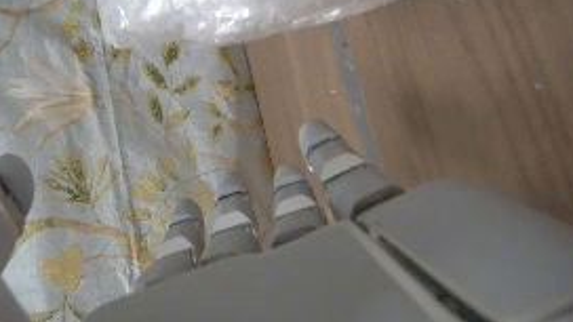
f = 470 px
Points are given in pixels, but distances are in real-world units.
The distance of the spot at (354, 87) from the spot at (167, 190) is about 25.6 cm.
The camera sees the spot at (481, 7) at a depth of 17.4 cm.
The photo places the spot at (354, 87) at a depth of 28.1 cm.
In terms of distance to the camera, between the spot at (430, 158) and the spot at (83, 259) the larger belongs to the spot at (83, 259).
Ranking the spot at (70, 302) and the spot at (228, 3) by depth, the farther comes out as the spot at (70, 302).
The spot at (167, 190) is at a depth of 47.2 cm.
